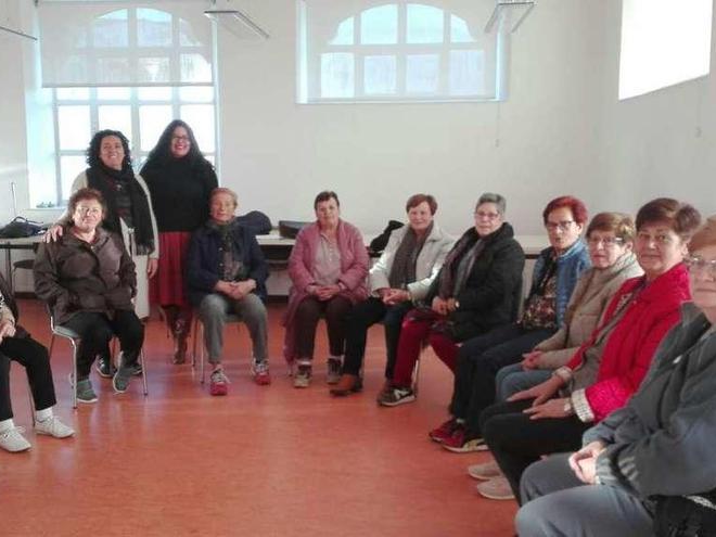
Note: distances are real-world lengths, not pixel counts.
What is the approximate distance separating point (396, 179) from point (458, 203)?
0.59 metres

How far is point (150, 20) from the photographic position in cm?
767

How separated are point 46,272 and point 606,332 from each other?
2.88 meters

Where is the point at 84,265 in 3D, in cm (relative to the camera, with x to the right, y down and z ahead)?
(-144, -2, 438)

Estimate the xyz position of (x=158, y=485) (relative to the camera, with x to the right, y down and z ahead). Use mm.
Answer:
(-804, 877, 3361)

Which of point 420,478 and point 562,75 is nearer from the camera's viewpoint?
point 420,478

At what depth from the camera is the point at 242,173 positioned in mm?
7582

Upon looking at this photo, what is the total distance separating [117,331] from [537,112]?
439cm

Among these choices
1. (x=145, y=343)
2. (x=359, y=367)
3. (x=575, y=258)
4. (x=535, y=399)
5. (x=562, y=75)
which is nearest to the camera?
(x=535, y=399)

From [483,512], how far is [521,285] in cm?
137

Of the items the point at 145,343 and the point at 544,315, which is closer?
the point at 544,315

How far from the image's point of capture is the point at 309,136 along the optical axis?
7536 mm

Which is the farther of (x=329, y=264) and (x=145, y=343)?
(x=145, y=343)

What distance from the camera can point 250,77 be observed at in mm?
7444

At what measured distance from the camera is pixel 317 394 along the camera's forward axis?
4.68m

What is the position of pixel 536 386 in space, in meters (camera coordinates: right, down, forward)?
(0.65, 0.43, 3.09)

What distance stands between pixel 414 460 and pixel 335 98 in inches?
184

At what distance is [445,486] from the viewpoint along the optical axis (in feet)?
11.1

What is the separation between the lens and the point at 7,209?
768 centimetres

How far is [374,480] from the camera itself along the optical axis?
135 inches

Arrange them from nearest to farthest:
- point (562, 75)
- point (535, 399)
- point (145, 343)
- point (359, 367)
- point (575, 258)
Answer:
point (535, 399) < point (575, 258) < point (359, 367) < point (145, 343) < point (562, 75)

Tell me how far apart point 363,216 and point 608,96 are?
2.31 m

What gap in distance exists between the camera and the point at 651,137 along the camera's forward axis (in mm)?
5892
